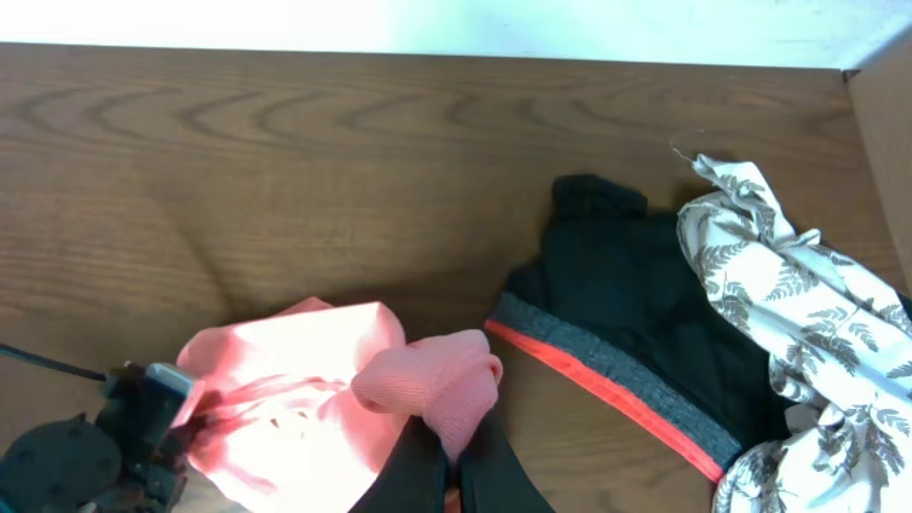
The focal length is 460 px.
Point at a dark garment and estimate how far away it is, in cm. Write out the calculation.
Pixel: (603, 301)
Opposite edges: (542, 244), (782, 408)
Apparent span = √((782 − 542)² + (408 − 244)²) = 291 px
Actual span ≈ 30.8 cm
Depth = focal length × actual span ÷ apparent span = 460 × 30.8 ÷ 291 = 48.7 cm
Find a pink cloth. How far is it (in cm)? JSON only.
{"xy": [318, 379], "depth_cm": 44.6}
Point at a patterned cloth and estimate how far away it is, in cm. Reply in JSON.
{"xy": [805, 301], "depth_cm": 41.6}
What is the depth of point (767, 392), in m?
0.495
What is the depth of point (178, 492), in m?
0.379
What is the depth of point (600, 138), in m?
0.593
